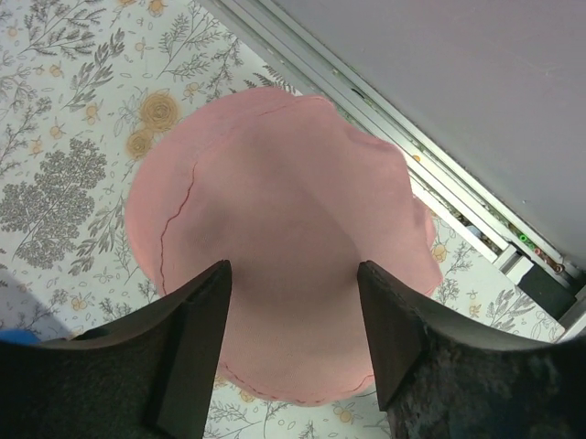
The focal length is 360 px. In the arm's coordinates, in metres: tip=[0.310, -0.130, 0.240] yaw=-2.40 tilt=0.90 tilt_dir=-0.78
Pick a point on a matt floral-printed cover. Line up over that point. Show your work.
Matt floral-printed cover: pixel (64, 183)
Where the gripper would land: (294, 267)
Error right in the picture ≈ -0.276 m
Error up in the picture ≈ 0.071 m
Picture right, in the arm's axes = (cos(yaw), sin(yaw)) = (cos(-2.40), sin(-2.40)) = (-0.737, -0.675)
Picture up, in the arm's axes = (-sin(yaw), cos(yaw)) = (0.675, -0.737)
Move = error right × picture right + error up × picture up = -0.276 × (-0.737, -0.675) + 0.071 × (0.675, -0.737) = (0.251, 0.134) m
Goal = tip + move = (0.310, -0.130) + (0.251, 0.134) = (0.561, 0.004) m
Length of the move = √(0.251² + 0.134²) = 0.285 m
Lined up already (within 0.02 m)? 0.285 ≥ 0.02, so no
